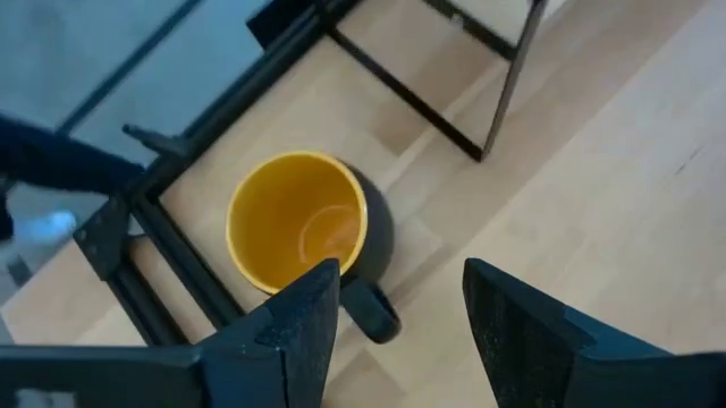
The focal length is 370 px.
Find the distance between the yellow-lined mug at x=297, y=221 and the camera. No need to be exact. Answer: roughly 29 centimetres
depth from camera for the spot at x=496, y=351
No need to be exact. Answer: roughly 8 centimetres
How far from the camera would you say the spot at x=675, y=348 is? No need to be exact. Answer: roughly 26 centimetres
